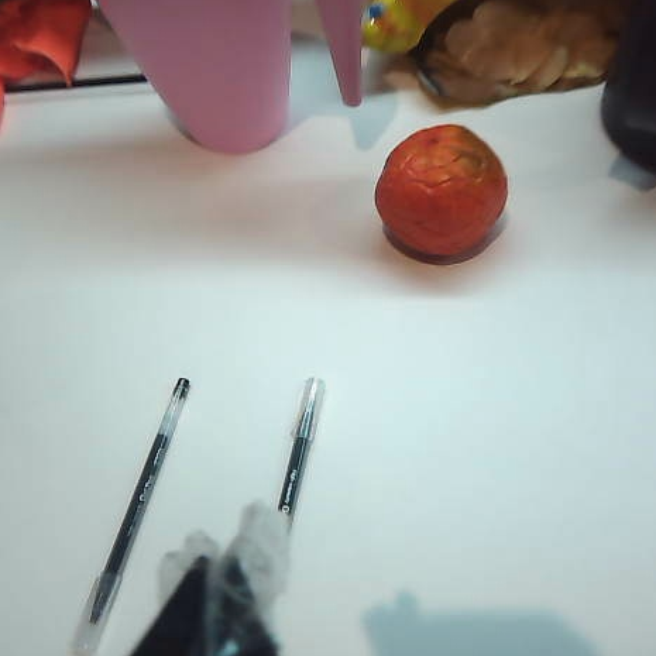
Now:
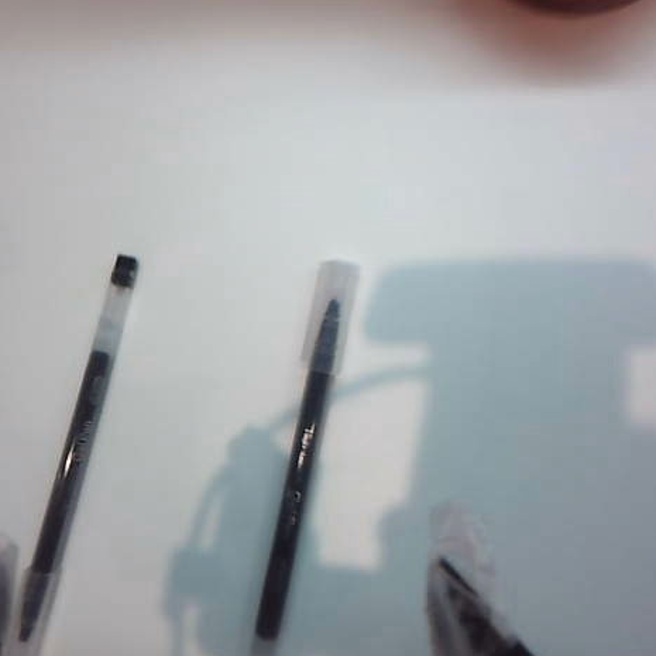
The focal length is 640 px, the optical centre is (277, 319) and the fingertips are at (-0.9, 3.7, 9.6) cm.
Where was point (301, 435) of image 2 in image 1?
[290, 473]
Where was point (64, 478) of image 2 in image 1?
[133, 512]
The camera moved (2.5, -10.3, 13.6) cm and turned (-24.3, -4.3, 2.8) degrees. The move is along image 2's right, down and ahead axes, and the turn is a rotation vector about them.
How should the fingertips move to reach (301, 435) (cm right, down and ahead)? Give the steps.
Match in image 1: (290, 473)
Lens distortion: small
Corrected for the turn = (290, 473) rotated by (24.3, 4.3, -2.8) degrees = (339, 195)
Shift in y = 195 - 435 = -240 px
Pixels from centre = 195 - 319 = -124 px
Depth = (focal length · move down - pixels from centre · move ahead) / shift = (640 · (-10.3) - (-124) · 13.6) / (-240) = (-6592 - (-1686.4)) / (-240) = -4905.6 / (-240) = 20.4 cm
Right of the camera = (x - centre x) · depth / focal length = (301 - 277) · 20.4 / 640 = 0.8 cm
Down from the camera = (y - centre y) · depth / focal length = (435 - 319) · 20.4 / 640 = 3.7 cm
From the fingertips = (right, down, depth) - fingertips = (0.8, 3.7, 20.4) - (-0.9, 3.7, 9.6) = (1.7, 0.0, 10.8) cm
Would the fingertips close on that exact spot? no
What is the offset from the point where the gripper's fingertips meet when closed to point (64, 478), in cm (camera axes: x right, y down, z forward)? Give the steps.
Match in image 1: (133, 512)
Lens distortion: small
Corrected for the turn = (133, 512) rotated by (24.3, 4.3, -2.8) degrees = (190, 239)
Shift in y = 239 - 478 = -239 px
Pixels from centre = 239 - 319 = -80 px
Depth = (focal length · move down - pixels from centre · move ahead) / shift = (640 · (-10.3) - (-80) · 13.6) / (-239) = (-6592 - (-1088)) / (-239) = -5504 / (-239) = 23.0 cm
Right of the camera = (x - centre x) · depth / focal length = (64 - 277) · 23.0 / 640 = -7.7 cm
Down from the camera = (y - centre y) · depth / focal length = (478 - 319) · 23.0 / 640 = 5.7 cm
From the fingertips = (right, down, depth) - fingertips = (-7.7, 5.7, 23.0) - (-0.9, 3.7, 9.6) = (-6.8, 2.0, 13.4) cm
Would the fingertips close on that exact spot? no
